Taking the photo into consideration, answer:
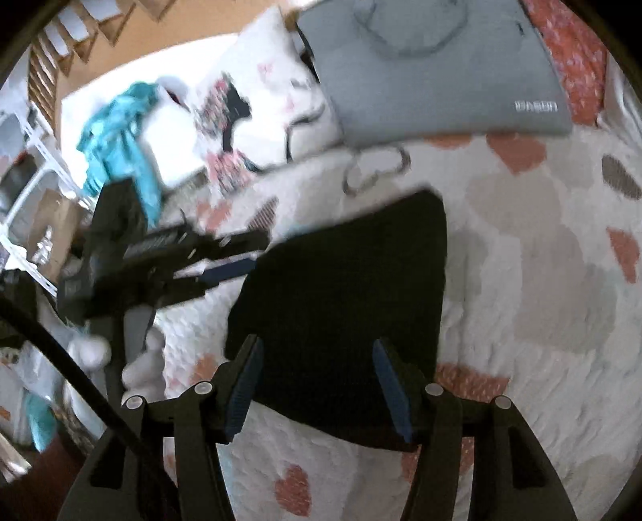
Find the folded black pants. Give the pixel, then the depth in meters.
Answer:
[353,289], 0.197 meters

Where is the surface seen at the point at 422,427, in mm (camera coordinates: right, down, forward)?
(32, 47, 60)

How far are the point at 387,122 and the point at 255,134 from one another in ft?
0.77

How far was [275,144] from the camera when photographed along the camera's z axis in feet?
1.29

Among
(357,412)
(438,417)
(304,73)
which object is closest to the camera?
(438,417)

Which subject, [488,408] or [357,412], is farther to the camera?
[357,412]

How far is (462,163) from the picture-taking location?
234 millimetres

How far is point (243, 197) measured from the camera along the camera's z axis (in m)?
0.48

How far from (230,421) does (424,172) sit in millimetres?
301

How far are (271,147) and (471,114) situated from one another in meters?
0.34

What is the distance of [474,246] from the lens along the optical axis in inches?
7.22

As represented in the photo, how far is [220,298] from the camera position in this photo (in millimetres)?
344

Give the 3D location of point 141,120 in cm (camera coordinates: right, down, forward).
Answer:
(-50.6, -44.7, 46.7)

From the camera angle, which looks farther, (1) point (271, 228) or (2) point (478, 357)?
(1) point (271, 228)

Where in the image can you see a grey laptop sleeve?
(433,68)

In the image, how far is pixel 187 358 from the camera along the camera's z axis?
305 mm

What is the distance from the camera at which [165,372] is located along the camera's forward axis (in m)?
0.31

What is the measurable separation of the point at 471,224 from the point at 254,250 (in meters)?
0.19

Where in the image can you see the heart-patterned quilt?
[542,281]

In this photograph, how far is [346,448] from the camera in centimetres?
14.8
